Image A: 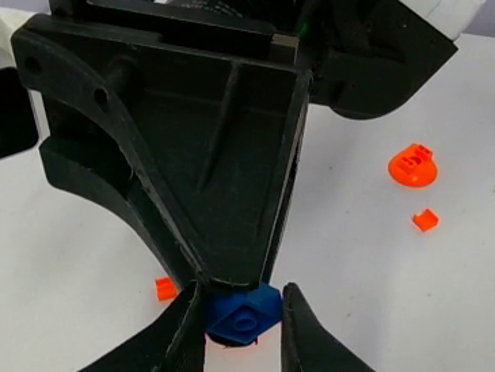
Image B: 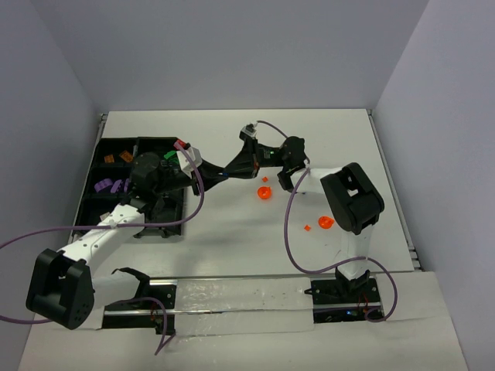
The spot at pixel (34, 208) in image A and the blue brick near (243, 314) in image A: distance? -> roughly 42.6 cm
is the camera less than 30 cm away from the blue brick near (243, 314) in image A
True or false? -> true
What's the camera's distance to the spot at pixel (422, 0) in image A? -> 24.9 cm, roughly.
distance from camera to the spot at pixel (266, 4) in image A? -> 24.3 cm from the camera.
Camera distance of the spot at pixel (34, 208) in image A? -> I'd estimate 50.9 cm.
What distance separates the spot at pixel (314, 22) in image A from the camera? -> Around 26.0 cm.
